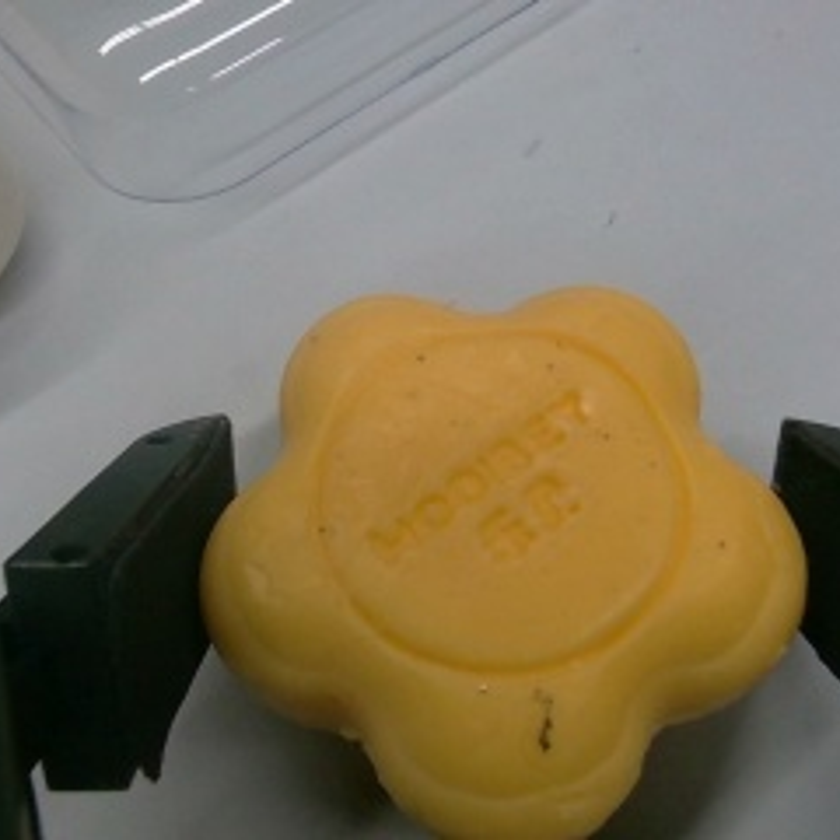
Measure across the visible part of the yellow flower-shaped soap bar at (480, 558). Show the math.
True size ≈ 5.3 cm
Edge pixels: (315, 724), (688, 350)
Size in pixels = √((688 − 315)² + (724 − 350)²) = 528 px
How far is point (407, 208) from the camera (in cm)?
14.0
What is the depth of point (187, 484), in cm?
7.8
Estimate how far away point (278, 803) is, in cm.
9.6
